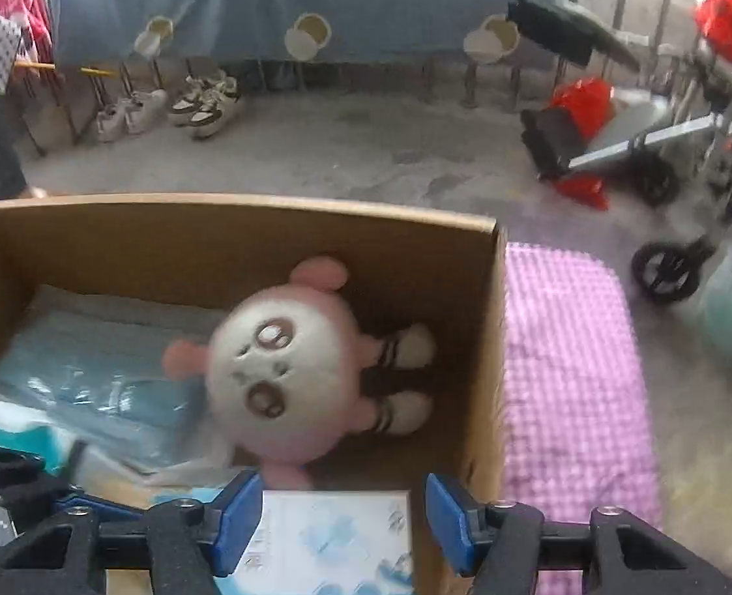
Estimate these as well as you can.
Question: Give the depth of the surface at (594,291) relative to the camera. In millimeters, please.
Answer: 366 millimeters

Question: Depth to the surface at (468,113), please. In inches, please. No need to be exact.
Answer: 61 inches

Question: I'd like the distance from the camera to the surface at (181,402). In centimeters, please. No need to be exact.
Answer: 29 centimeters

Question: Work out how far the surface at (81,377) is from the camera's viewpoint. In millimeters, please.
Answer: 294 millimeters

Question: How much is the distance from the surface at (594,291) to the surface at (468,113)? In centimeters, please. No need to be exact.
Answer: 134 centimeters

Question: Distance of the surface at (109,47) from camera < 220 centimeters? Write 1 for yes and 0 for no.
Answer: 1

